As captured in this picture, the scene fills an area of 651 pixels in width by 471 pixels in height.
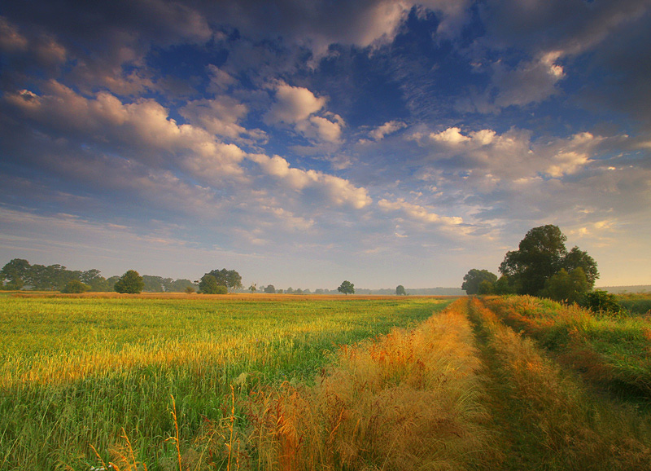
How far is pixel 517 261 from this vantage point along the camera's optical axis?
5309 cm

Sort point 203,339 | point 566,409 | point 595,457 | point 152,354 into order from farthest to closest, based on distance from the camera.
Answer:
1. point 203,339
2. point 152,354
3. point 566,409
4. point 595,457

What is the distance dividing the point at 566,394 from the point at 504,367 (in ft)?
9.15

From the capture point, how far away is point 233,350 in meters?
8.91

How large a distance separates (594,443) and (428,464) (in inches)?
109

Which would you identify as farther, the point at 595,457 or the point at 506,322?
the point at 506,322

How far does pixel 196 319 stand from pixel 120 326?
18.0 ft

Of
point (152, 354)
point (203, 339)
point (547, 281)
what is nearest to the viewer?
point (152, 354)

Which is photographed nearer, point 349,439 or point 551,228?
point 349,439

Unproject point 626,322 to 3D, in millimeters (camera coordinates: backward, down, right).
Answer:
(-10445, 3468, 12066)

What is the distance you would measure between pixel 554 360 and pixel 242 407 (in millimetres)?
10839

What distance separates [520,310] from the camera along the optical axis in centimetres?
1964

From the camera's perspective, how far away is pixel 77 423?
4.11 m

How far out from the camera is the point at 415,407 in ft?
13.4

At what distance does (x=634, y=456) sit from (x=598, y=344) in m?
7.52

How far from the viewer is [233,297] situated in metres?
72.4

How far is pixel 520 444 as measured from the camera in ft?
15.2

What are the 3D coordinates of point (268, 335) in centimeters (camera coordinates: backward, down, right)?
(-1216, 464, -267)

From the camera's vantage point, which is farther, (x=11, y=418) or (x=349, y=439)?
(x=11, y=418)

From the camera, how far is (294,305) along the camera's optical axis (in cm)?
4462

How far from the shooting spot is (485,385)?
745cm

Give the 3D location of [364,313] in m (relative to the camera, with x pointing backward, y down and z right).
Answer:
(-27.23, 8.11, 4.03)

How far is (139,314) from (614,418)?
30.6 metres
